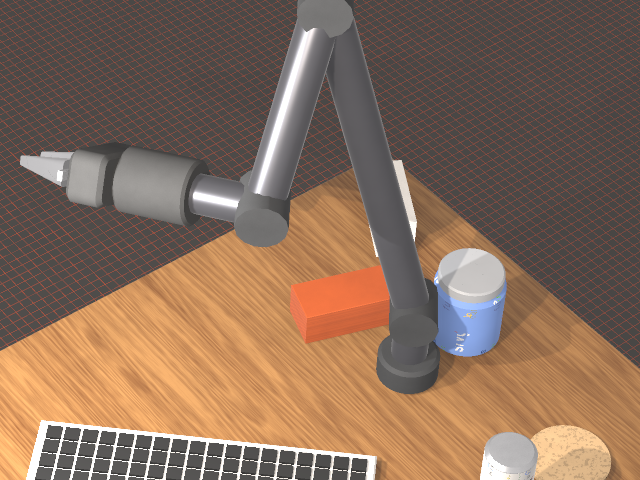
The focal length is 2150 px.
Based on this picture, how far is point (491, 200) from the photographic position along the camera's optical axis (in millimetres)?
3558

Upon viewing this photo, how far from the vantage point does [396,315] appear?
2.267 m

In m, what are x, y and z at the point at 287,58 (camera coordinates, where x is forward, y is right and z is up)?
(2.016, -0.031, 0.170)

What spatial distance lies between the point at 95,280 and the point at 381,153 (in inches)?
52.86

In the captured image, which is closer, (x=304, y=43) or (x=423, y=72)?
(x=304, y=43)

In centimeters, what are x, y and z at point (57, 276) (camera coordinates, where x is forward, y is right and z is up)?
(338.9, -41.4, -5.8)

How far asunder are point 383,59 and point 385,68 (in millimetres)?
25

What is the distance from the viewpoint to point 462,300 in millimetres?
2323

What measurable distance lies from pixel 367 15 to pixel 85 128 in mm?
587

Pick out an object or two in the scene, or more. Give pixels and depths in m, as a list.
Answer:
- box (340,304): 2.375 m

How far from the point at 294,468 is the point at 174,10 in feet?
5.816

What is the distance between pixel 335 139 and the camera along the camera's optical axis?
3.648 m

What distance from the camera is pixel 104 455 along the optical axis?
2.241 metres

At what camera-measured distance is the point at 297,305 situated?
238.7 centimetres

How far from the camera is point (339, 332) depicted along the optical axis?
239.5cm

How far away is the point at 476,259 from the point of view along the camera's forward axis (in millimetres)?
2353

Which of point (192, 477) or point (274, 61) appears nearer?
point (192, 477)

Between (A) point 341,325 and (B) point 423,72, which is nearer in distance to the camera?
(A) point 341,325
